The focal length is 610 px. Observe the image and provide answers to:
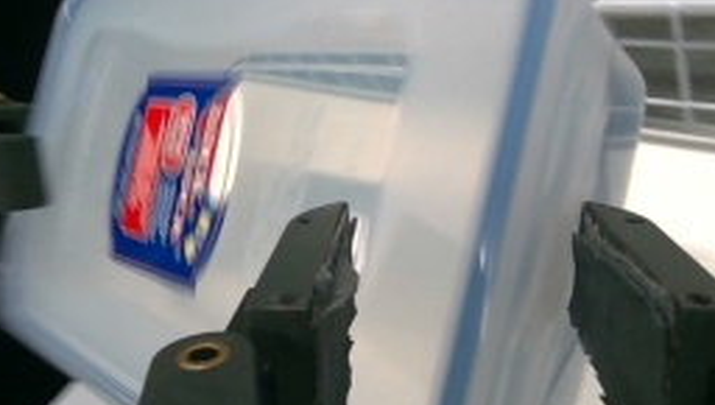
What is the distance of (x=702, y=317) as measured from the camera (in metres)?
0.066

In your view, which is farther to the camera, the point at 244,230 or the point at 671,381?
the point at 244,230

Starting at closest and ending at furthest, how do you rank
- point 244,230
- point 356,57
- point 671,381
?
point 671,381 → point 356,57 → point 244,230

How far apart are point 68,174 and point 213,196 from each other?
9.7 cm

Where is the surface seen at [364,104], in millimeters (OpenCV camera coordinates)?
(2, -24, 149)

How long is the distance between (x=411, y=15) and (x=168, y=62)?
0.106 m

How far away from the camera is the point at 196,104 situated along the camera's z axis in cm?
20.2

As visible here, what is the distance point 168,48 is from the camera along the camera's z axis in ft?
0.700

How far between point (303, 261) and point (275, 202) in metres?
0.095

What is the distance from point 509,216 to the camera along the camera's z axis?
0.323 feet

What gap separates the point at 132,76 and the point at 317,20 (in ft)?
0.296

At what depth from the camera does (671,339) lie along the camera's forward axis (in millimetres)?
68

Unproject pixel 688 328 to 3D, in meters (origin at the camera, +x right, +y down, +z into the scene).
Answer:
(0.038, 0.015, 0.066)

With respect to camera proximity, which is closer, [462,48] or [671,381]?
[671,381]

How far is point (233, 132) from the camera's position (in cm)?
19.0

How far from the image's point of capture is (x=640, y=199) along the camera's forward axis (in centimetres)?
42.6

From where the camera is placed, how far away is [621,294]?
0.267ft

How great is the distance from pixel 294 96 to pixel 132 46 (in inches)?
3.48

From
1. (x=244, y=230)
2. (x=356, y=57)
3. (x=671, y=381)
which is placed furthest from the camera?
(x=244, y=230)

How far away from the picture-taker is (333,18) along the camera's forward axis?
16.5cm

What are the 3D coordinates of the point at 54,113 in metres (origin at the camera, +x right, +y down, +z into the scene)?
(-0.123, -0.036, 0.260)

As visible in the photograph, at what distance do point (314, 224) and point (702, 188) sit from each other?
405mm
